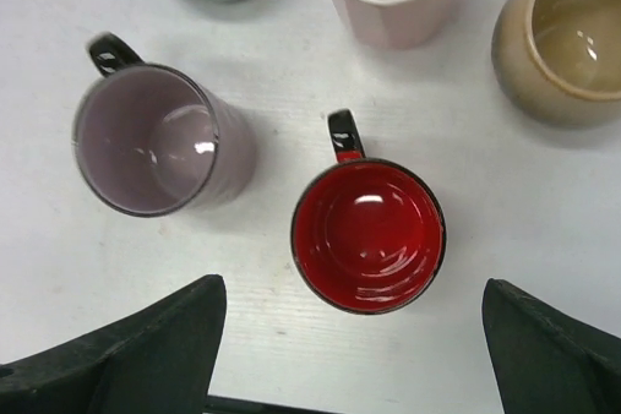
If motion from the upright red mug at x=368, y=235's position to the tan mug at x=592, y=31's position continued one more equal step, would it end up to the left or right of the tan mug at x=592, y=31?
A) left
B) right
B
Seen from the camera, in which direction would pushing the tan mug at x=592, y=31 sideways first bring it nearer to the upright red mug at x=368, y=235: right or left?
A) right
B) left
B
